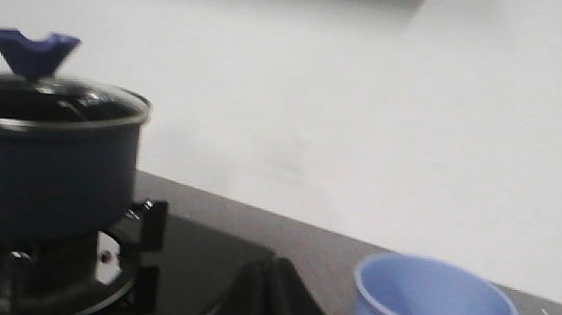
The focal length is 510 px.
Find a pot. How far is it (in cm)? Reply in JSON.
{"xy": [35, 147], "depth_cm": 31.8}
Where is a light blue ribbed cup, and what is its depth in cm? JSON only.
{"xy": [419, 306], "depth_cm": 29.7}
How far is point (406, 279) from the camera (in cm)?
30.2
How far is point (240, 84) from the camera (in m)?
0.604
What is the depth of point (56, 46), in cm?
36.5
